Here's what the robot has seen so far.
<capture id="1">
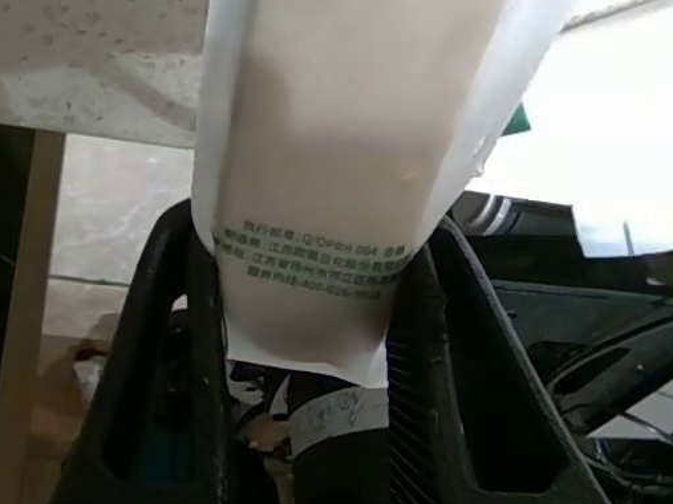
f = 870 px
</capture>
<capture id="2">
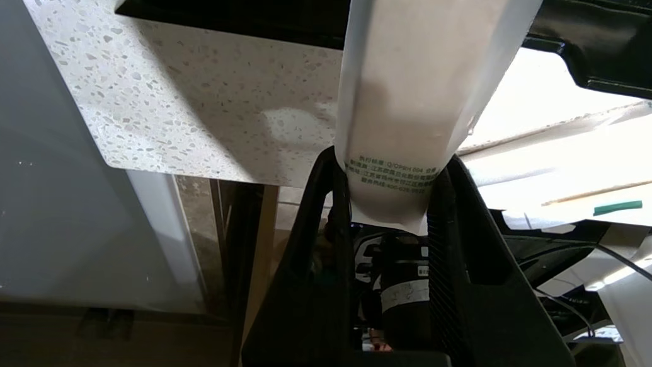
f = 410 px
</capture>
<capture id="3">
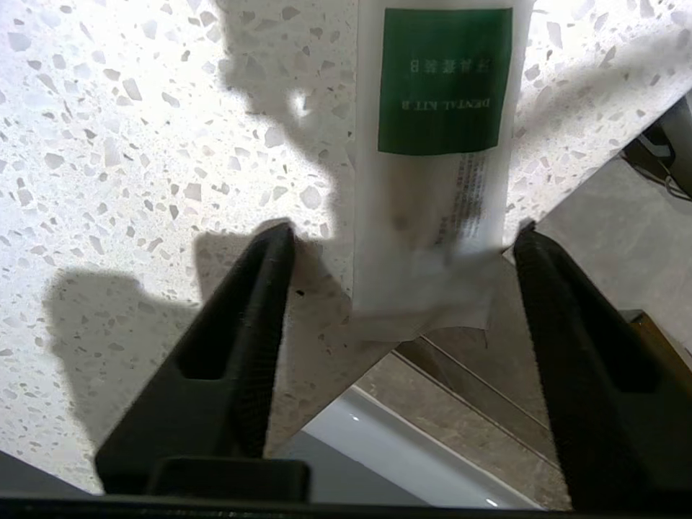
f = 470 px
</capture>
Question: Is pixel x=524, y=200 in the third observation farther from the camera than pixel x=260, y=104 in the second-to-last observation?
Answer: No.

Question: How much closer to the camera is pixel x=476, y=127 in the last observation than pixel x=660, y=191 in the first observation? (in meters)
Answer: 0.191 m.

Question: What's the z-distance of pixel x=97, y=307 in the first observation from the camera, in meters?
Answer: ~1.471 m.

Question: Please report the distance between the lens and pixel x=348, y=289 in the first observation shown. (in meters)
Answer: ~0.116 m.

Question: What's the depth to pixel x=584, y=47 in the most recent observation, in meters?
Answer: ~0.102 m.

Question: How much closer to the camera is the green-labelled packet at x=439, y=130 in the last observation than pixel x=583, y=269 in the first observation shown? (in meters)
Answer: 0.291 m.

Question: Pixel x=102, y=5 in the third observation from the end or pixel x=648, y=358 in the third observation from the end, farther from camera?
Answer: Pixel x=648, y=358 in the third observation from the end.

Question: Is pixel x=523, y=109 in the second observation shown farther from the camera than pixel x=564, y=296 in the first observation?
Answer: No.

